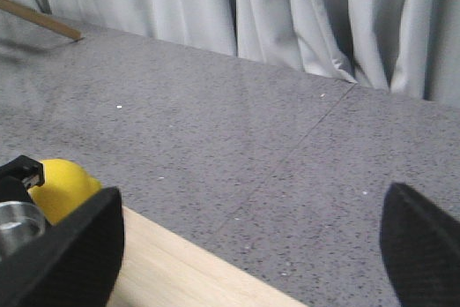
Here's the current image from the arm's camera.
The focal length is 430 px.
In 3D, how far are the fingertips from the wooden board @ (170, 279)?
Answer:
~22.8 cm
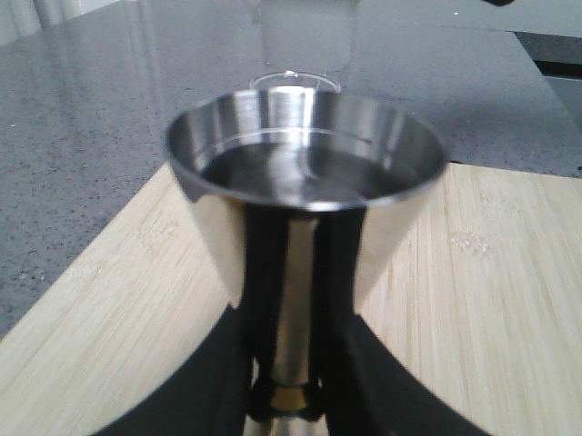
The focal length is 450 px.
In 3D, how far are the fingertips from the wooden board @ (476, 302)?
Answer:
~12.1 cm
